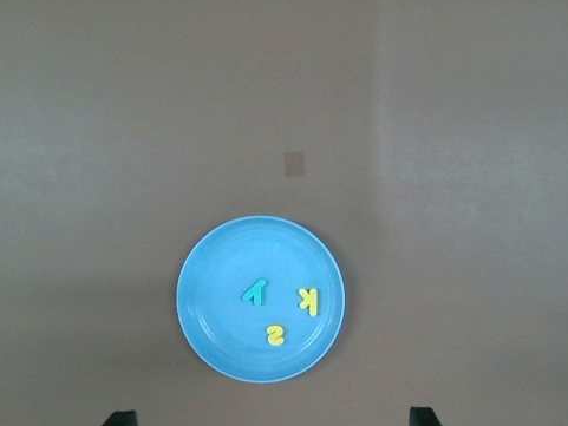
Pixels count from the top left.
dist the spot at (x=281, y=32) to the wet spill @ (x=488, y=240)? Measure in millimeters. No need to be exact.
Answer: wet spill not found
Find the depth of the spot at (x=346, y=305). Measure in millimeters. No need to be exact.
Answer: 552 millimetres
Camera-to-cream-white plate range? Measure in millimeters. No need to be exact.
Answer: not found
